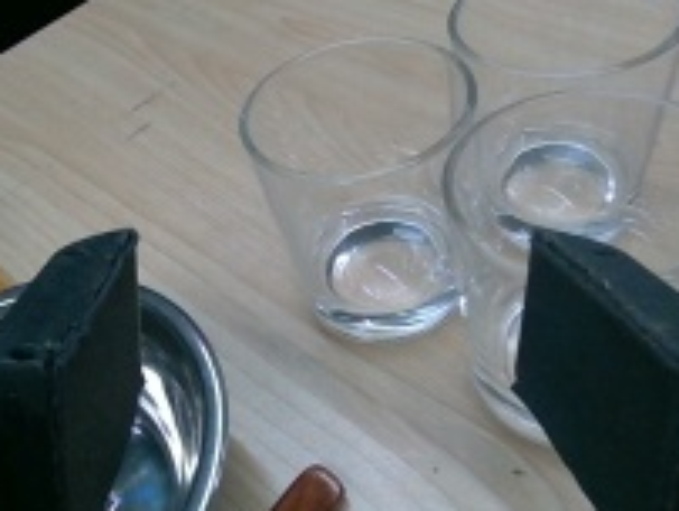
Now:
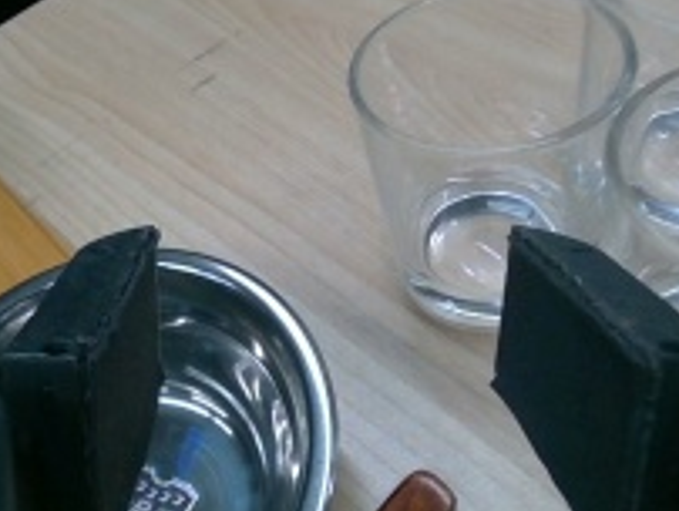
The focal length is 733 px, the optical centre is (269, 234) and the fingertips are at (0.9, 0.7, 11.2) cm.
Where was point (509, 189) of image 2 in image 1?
[400, 217]
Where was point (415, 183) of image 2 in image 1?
[314, 214]
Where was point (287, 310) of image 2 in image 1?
[195, 330]
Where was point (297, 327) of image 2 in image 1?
[199, 340]
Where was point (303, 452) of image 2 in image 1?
[198, 453]
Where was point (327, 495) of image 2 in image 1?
[213, 489]
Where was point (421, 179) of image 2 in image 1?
[323, 211]
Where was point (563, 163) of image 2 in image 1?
[440, 191]
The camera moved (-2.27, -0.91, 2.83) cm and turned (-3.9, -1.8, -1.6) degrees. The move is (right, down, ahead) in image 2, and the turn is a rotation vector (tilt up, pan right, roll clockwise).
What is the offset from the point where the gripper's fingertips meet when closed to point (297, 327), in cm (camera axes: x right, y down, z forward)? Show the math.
Same point in image 1: (199, 340)
Lens distortion: small
Without the rotation = (199, 340) rotated by (3.9, 1.8, 1.6) degrees = (220, 288)
Parallax in x = 220 - 297 = -77 px
Pixels from centre = 220 - 269 = -49 px
Depth = (focal length × move right - pixels from centre × move ahead) / parallax = (733 × (-2.27) - (-49) × 2.83) / (-77) = (-1663.91 - (-138.67)) / (-77) = -1525.24 / (-77) = 19.8 cm
Right of the camera = (x - centre x) × depth / focal length = (297 - 269) × 19.8 / 733 = 0.8 cm
Down from the camera = (y - centre y) × depth / focal length = (327 - 234) × 19.8 / 733 = 2.5 cm
From the fingertips = (right, down, depth) - fingertips = (0.8, 2.5, 19.8) - (0.9, 0.7, 11.2) = (-0.1, 1.8, 8.6) cm
Would the fingertips close on that exact spot? no
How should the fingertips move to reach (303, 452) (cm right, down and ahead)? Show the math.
Same point in image 1: (198, 453)
Lens distortion: small
Without the rotation = (198, 453) rotated by (3.9, 1.8, 1.6) degrees = (217, 397)
Parallax in x = 217 - 303 = -86 px
Pixels from centre = 217 - 269 = -52 px
Depth = (focal length × move right - pixels from centre × move ahead) / parallax = (733 × (-2.27) - (-52) × 2.83) / (-86) = (-1663.91 - (-147.16)) / (-86) = -1516.75 / (-86) = 17.6 cm
Right of the camera = (x - centre x) × depth / focal length = (303 - 269) × 17.6 / 733 = 0.8 cm
Down from the camera = (y - centre y) × depth / focal length = (452 - 234) × 17.6 / 733 = 5.2 cm
From the fingertips = (right, down, depth) - fingertips = (0.8, 5.2, 17.6) - (0.9, 0.7, 11.2) = (-0.1, 4.5, 6.4) cm
Would the fingertips close on that exact spot? no
